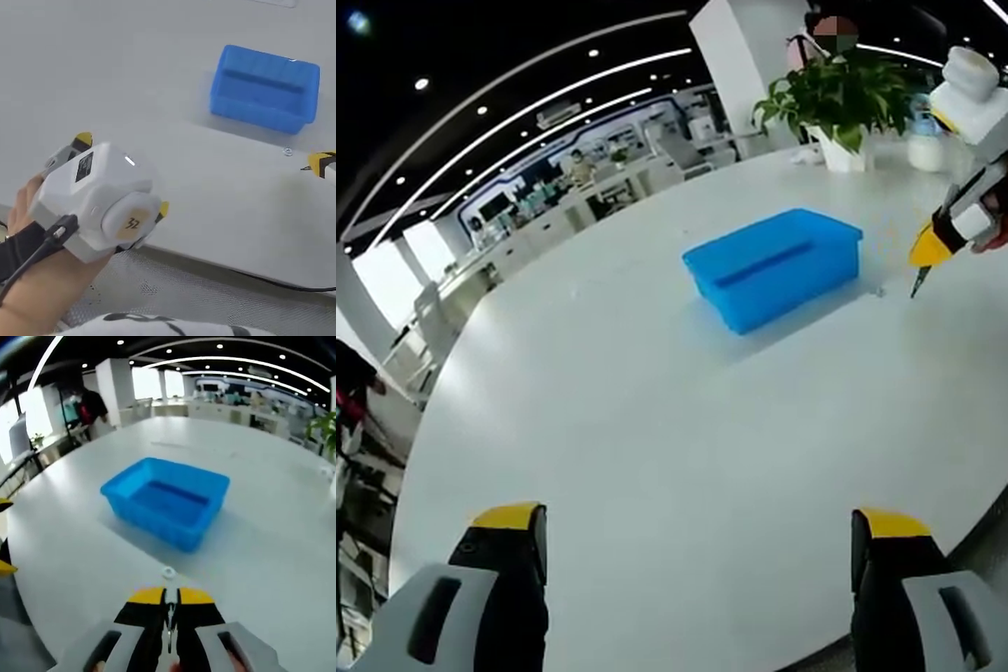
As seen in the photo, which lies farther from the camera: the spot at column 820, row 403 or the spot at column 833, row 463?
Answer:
spot at column 820, row 403
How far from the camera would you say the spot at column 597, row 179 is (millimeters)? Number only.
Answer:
3394
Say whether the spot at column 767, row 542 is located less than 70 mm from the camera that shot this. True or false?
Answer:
false
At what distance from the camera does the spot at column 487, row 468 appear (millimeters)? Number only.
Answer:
292
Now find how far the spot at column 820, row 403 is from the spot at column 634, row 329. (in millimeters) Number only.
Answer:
235
